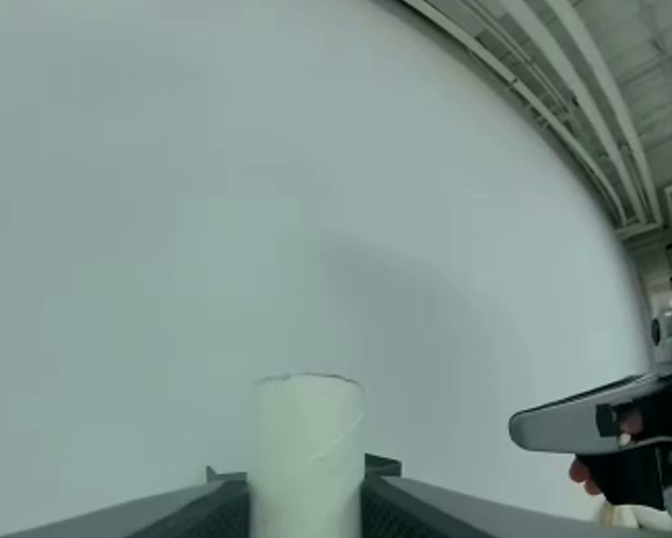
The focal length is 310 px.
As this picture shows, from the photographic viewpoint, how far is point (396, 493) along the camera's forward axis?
8.6 centimetres

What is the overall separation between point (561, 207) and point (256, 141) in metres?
1.358

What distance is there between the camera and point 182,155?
1.143ft

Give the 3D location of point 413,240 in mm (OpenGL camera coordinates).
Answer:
(129, 50, -523)

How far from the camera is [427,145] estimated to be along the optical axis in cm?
68.0

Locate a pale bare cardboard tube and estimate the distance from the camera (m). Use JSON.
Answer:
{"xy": [308, 524], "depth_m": 0.085}

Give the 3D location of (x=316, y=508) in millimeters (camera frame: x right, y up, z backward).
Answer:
(-6, -83, -88)

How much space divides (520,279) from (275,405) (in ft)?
2.571

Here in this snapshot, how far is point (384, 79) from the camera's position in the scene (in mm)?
702

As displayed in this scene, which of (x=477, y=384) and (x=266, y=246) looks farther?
(x=477, y=384)

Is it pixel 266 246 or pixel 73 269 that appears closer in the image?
pixel 73 269

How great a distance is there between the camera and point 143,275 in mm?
279

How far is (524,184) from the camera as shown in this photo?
994 millimetres

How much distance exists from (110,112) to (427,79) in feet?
2.750

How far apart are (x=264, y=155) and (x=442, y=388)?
428 millimetres

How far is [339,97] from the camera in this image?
568 mm

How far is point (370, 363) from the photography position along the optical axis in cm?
38.8

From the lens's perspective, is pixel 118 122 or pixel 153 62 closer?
pixel 118 122
